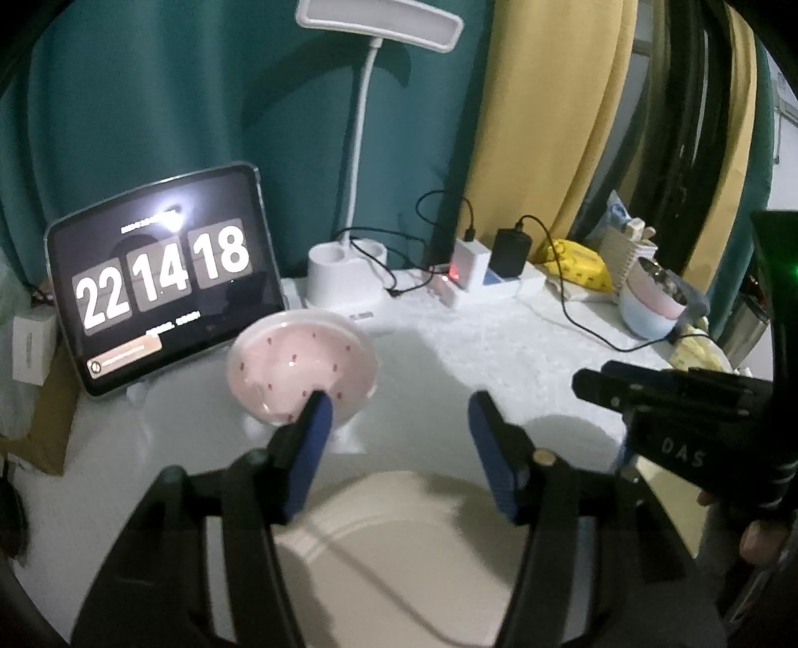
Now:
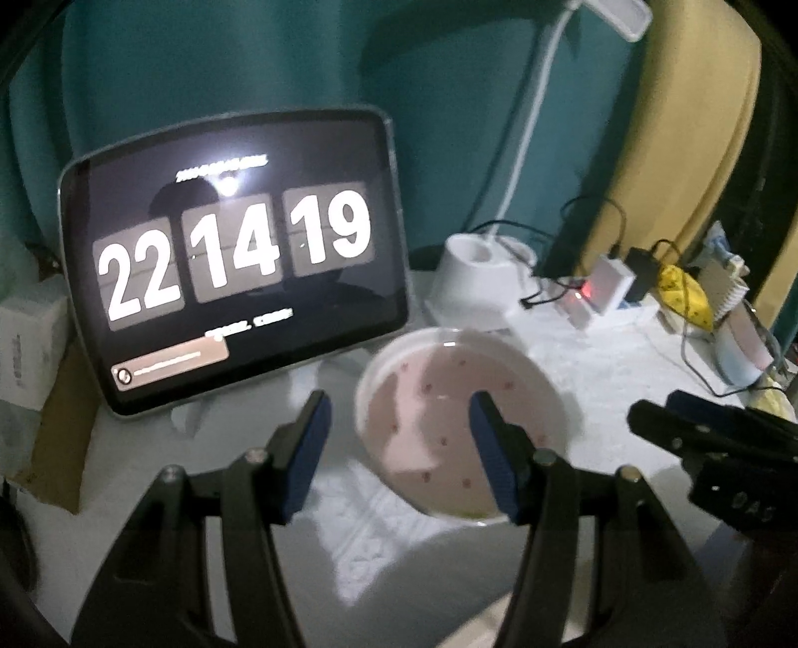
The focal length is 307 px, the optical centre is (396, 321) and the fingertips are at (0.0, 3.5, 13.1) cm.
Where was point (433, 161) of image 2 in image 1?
[296, 191]
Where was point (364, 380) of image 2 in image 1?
[233, 353]
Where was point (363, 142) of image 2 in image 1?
[239, 188]
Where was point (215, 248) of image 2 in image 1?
[148, 275]
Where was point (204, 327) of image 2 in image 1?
[145, 328]
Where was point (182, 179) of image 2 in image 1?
[124, 231]
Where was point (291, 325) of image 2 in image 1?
[199, 323]
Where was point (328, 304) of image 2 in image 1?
[224, 306]
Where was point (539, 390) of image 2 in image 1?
[368, 348]
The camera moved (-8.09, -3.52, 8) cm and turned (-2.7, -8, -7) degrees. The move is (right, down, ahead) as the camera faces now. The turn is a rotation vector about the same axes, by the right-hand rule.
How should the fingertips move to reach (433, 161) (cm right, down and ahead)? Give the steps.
Same point in image 1: (296, 191)
Lens distortion: too large to triangulate
Depth ≈ 23.8 cm
Right of the camera ≈ 3.1 cm
Down from the camera ≈ -13.8 cm
From the fingertips = (right, down, depth) - fingertips = (3.1, -13.8, 23.8) - (0.0, 3.5, 13.1) = (3.1, -17.3, 10.7) cm
Between the fingers? no
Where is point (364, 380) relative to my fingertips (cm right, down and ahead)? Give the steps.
Same point in image 1: (233, 353)
Lens distortion: too large to triangulate
Depth ≈ 15.5 cm
Right of the camera = (x - centre x) × depth / focal length = (364 - 396) × 15.5 / 307 = -1.6 cm
Down from the camera = (y - centre y) × depth / focal length = (380 - 321) × 15.5 / 307 = 3.0 cm
From the fingertips = (right, down, depth) - fingertips = (-1.6, 3.0, 15.5) - (0.0, 3.5, 13.1) = (-1.6, -0.5, 2.4) cm
Between the fingers? no
